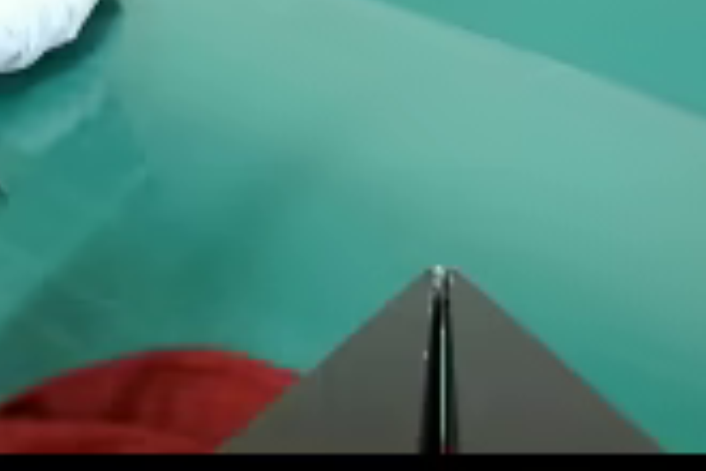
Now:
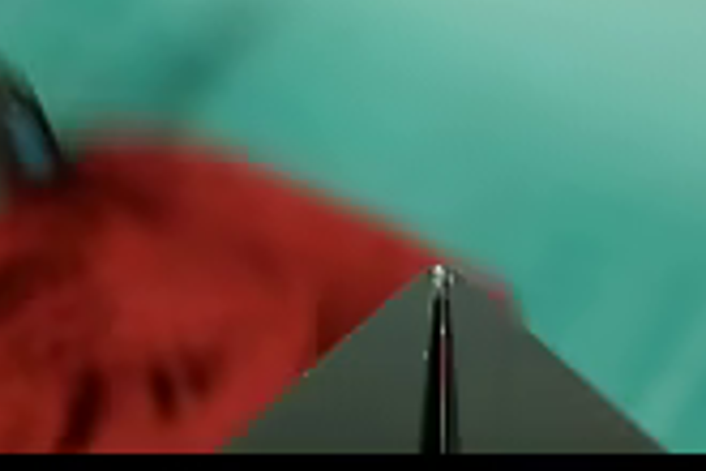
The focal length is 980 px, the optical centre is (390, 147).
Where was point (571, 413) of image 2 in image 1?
on the gripper
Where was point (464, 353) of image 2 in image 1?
on the gripper
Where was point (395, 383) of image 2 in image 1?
on the gripper
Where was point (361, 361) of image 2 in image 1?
on the gripper
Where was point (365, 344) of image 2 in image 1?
on the gripper
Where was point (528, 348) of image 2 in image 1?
on the gripper
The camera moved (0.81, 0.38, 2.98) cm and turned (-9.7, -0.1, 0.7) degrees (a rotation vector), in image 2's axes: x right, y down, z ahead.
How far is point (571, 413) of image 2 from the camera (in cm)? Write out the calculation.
In image 1: it moves with the camera, so can't triangulate
Depth ≈ 11.2 cm
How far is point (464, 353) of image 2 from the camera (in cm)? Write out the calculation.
In image 1: it moves with the camera, so can't triangulate
Depth ≈ 13.4 cm
